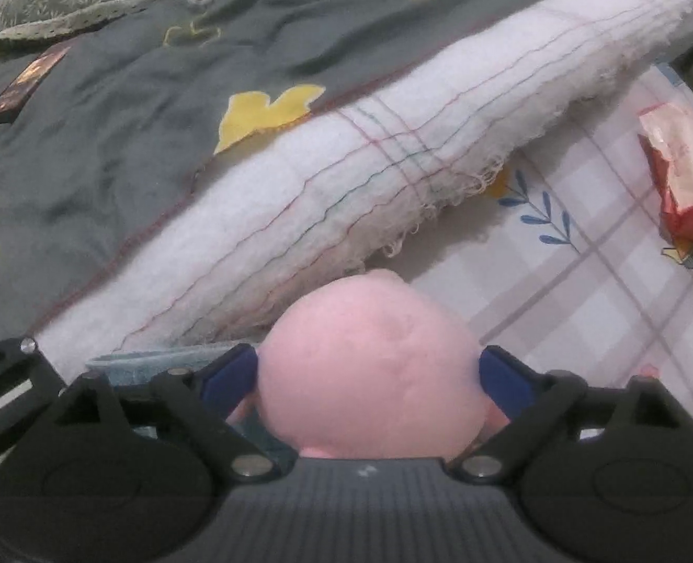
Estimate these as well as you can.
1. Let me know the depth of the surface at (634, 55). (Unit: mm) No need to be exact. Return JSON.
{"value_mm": 257}
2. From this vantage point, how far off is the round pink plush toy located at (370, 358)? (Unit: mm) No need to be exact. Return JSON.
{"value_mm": 113}
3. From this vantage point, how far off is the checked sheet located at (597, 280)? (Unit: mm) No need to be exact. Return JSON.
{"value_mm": 224}
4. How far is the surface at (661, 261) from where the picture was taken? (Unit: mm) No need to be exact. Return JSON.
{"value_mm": 227}
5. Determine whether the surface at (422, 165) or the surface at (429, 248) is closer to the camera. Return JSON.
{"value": "surface at (422, 165)"}
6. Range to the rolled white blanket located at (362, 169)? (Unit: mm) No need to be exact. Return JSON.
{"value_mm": 181}
